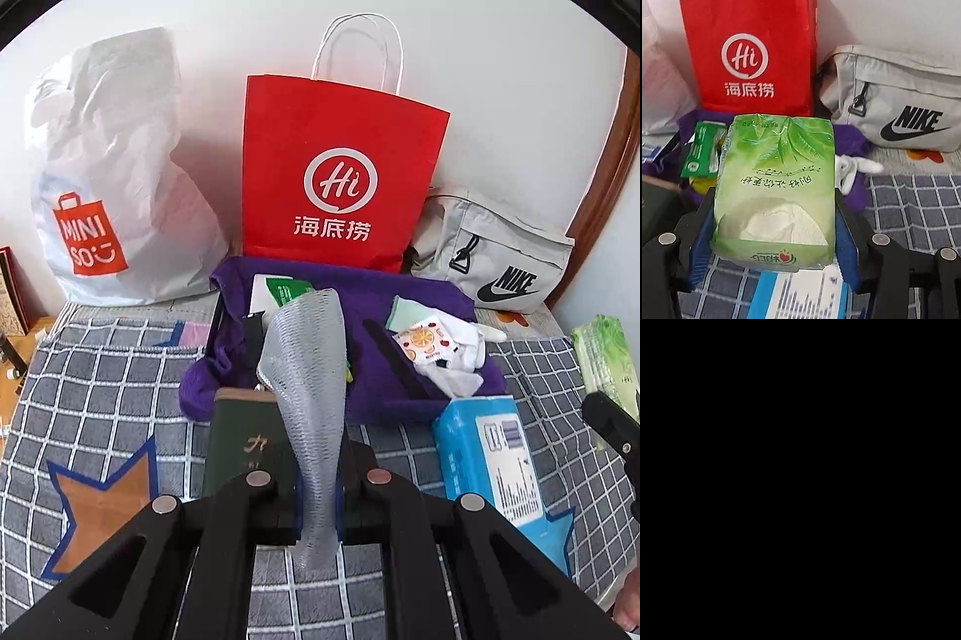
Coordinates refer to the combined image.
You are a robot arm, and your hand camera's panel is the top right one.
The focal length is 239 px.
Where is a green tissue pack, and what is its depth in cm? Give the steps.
Pixel: (775, 190)
Edge pixels: (716, 188), (834, 197)
Apparent size = √((834 - 716)² + (197 - 188)²) = 118 px
True size ≈ 5.4 cm
Distance = focal length · true size / apparent size = 239 · 5.4 / 118 = 10.9 cm
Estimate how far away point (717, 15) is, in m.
0.366
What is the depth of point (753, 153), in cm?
11.7
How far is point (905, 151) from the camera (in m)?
0.416
